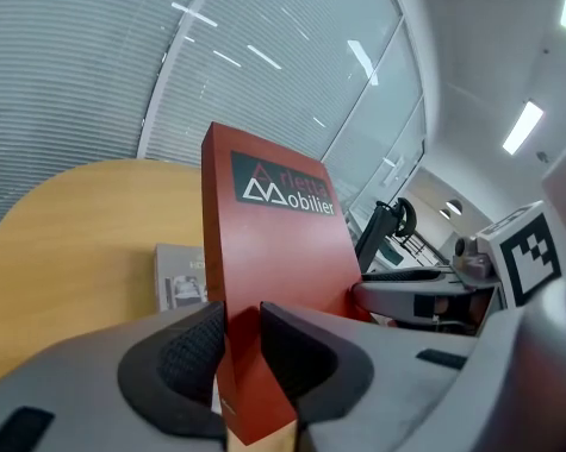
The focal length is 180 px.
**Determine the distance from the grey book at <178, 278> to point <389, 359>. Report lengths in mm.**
285 mm.

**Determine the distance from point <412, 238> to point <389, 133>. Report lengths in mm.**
2774 mm.

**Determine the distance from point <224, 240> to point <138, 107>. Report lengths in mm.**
692 mm.

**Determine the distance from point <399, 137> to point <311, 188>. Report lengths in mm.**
2405 mm.

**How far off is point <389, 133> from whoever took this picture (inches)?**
65.4 in.

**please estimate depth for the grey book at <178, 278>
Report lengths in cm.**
25.0 cm.

